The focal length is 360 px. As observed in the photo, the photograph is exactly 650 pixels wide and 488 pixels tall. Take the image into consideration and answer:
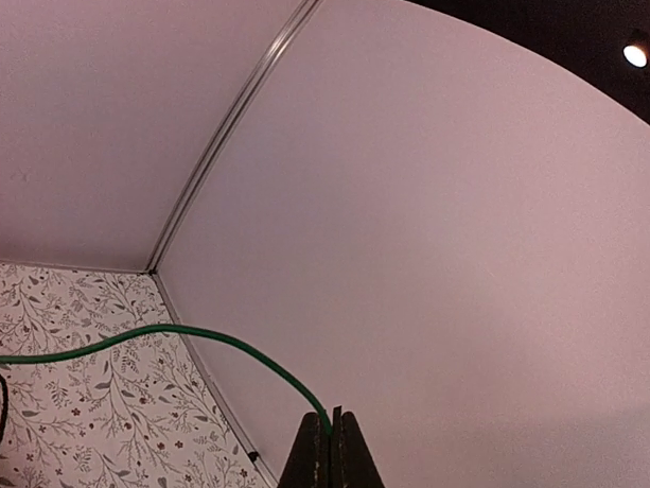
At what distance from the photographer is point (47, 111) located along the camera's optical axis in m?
0.557

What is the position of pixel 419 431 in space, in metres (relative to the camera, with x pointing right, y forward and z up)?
(0.152, 0.517, -0.302)

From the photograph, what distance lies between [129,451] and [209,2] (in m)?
0.908

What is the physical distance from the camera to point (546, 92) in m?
0.455

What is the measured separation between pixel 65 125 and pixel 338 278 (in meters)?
0.657

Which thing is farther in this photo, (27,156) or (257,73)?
(257,73)

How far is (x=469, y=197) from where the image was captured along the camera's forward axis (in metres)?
0.520

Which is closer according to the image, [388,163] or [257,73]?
[388,163]

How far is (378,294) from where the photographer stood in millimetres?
594

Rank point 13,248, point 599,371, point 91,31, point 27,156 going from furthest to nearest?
point 13,248, point 27,156, point 91,31, point 599,371

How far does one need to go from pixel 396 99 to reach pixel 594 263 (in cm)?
43.1

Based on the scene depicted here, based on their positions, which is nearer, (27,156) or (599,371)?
(599,371)

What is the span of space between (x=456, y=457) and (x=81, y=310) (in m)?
0.822

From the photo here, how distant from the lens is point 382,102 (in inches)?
24.67

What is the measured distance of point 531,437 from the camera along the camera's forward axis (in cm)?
41.5

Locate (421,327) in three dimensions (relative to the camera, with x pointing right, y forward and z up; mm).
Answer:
(151, 543, -130)

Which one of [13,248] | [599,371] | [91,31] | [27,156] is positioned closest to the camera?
[599,371]

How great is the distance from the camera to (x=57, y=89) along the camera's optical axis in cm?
54.5

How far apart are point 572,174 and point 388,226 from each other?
1.008 feet

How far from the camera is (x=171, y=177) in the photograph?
0.876 metres

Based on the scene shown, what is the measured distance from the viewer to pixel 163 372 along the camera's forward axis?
72.5 cm

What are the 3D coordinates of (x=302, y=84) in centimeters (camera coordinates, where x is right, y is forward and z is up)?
(-4.9, 74.8, 35.3)

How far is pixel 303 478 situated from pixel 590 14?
3.543 ft
